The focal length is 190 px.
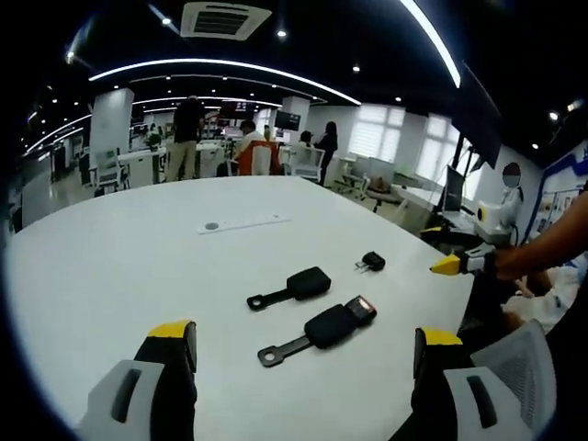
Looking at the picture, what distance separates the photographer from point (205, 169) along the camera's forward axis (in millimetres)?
2601

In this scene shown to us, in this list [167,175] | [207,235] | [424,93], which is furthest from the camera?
[424,93]

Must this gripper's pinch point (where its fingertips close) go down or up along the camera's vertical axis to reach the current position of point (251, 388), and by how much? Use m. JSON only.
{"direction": "down", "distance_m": 0.130}

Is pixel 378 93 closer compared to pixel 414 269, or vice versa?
pixel 414 269

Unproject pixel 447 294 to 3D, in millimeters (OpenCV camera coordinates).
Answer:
(407, 159, 420)

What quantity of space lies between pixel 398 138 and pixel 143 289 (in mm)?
5751

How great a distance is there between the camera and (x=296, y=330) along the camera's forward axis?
0.285 metres

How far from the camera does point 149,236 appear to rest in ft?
1.328

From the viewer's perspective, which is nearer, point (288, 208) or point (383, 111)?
point (288, 208)

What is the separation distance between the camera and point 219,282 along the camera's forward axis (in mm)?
341

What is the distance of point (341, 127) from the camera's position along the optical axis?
5.613 metres

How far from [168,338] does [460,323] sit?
20.87 inches

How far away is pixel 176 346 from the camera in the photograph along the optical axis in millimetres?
69

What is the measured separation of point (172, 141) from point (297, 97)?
17.220ft

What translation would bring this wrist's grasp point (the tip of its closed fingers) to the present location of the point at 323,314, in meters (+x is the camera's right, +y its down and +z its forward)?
(0.030, 0.063, 0.175)

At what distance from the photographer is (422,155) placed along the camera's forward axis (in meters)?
3.999

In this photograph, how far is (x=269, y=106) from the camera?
592.1cm

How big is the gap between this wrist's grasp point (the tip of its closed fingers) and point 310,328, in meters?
0.171

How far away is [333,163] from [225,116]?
2694 mm

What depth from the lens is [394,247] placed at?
0.620m

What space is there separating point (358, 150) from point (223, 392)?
6.172 m

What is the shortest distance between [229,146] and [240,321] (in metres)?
3.213

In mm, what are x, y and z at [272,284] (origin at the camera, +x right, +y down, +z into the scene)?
(-58, 91, 370)

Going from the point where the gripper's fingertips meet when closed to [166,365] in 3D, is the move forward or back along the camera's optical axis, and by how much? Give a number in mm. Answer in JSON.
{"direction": "back", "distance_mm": 59}

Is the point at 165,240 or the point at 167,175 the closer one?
the point at 165,240

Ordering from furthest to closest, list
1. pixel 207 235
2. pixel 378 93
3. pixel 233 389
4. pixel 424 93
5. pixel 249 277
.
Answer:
1. pixel 378 93
2. pixel 424 93
3. pixel 207 235
4. pixel 249 277
5. pixel 233 389

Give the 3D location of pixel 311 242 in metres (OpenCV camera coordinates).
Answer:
(0.027, 0.013, 0.549)
